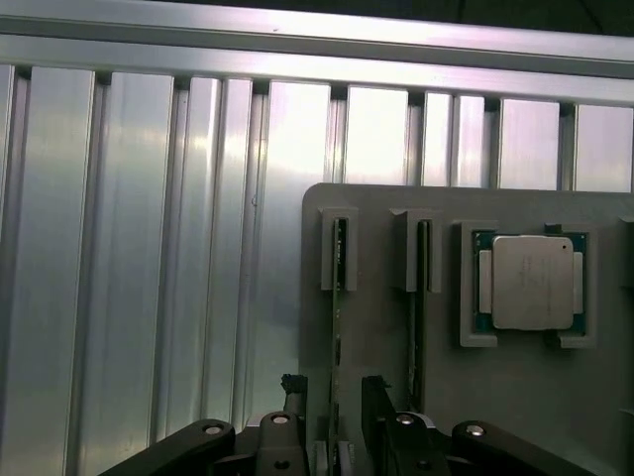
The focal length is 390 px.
Q: Would a ruler show the processor chip as wider than 1.5 cm?
A: Yes
Q: How far would I have to move to get from the ram at pixel x=337, y=298 to the processor chip at pixel x=532, y=284 in a straight line?
A: 8.9 cm
